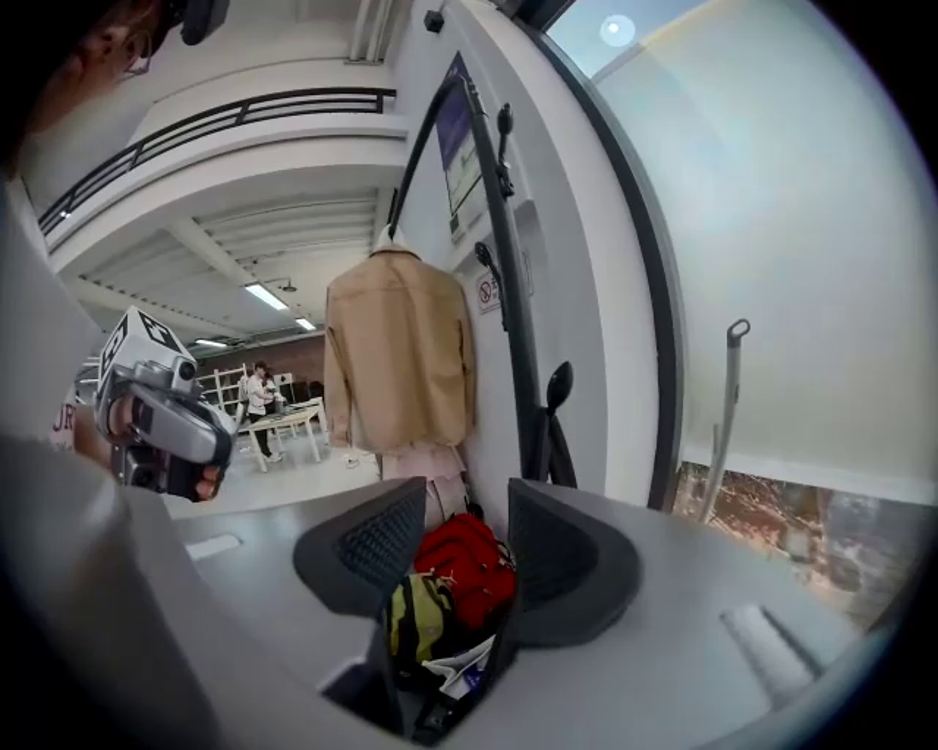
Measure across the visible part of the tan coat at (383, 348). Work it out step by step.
True size ≈ 51.9 cm
Opposite edges: (325, 352), (472, 344)
Size in the image = √((472 - 325)² + (352 - 344)²) = 147 px
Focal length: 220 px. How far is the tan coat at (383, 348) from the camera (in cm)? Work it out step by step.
Depth = focal length · true size / size in the image = 220 · 51.9 / 147 = 77.7 cm
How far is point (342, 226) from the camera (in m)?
2.092
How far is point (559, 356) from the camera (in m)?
0.458
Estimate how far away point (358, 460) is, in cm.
296.7
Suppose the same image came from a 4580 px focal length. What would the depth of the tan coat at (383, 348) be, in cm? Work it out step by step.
Depth = focal length · true size / size in the image = 4580 · 51.9 / 147 = 1617.0 cm
